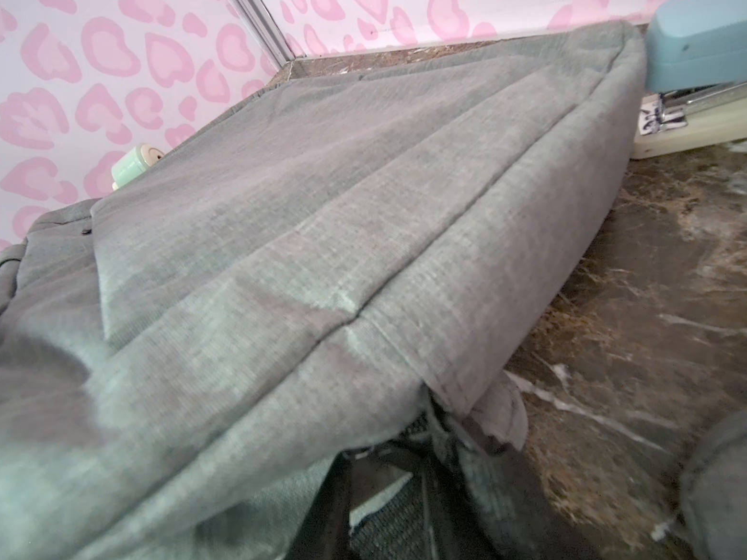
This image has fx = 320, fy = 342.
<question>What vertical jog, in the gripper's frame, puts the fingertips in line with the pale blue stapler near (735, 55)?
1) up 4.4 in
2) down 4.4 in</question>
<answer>1</answer>
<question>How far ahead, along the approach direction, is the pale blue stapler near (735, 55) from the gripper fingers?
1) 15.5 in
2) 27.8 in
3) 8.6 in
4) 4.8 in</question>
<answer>4</answer>
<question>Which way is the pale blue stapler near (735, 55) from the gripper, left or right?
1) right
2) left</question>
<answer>1</answer>
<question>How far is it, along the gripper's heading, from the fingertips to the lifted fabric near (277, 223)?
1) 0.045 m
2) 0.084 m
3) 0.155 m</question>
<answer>1</answer>
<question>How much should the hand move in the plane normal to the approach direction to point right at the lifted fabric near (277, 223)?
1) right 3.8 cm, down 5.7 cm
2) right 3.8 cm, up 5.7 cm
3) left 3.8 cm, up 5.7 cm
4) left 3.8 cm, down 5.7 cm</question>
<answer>3</answer>
